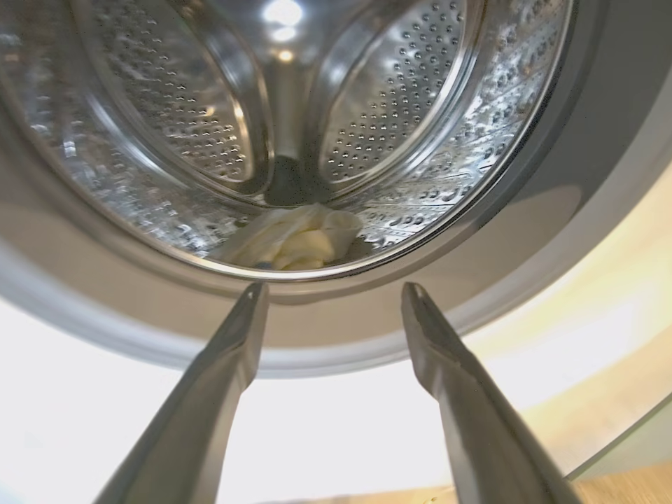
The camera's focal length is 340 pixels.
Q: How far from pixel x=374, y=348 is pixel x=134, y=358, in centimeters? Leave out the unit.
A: 13.4
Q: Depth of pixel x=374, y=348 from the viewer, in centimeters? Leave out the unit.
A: 20.4
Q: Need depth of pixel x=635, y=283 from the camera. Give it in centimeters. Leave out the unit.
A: 18.2
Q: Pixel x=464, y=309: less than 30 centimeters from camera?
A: Yes
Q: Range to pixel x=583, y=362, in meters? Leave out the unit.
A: 0.214
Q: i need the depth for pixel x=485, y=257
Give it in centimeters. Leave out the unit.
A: 20.6
